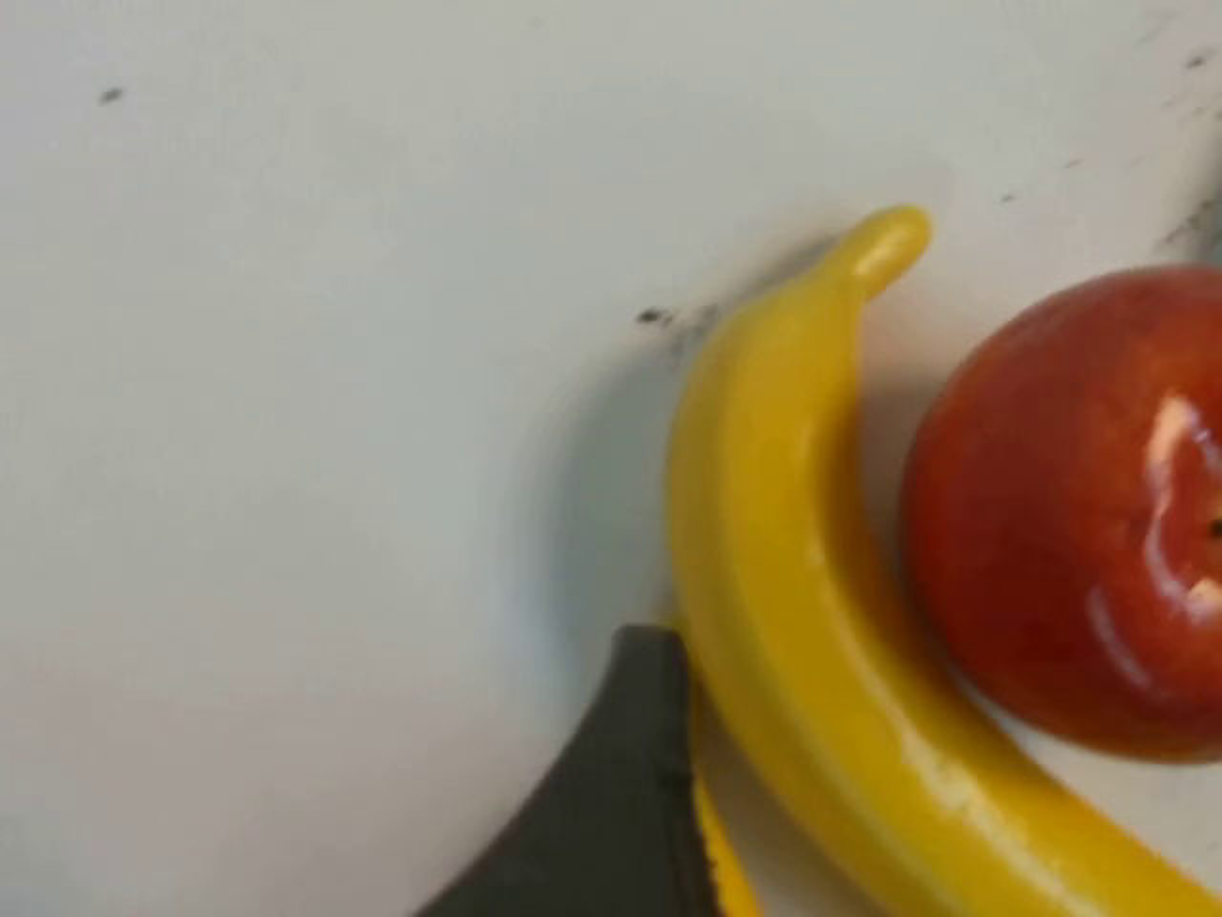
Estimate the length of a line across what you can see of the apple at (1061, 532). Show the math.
Physical size: about 6.7 cm
Edge pixels: (1061, 293), (1061, 734)
Size in the image = 734 - 293 = 441 px
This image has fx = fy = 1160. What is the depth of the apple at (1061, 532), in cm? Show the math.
Depth = focal length * physical size / size in the image = 1160 * 6.7 / 441 = 17.6 cm
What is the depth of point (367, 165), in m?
0.251
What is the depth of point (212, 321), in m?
0.247
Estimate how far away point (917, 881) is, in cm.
17.9
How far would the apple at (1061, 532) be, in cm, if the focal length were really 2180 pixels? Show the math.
Depth = focal length * physical size / size in the image = 2180 * 6.7 / 441 = 33.1 cm
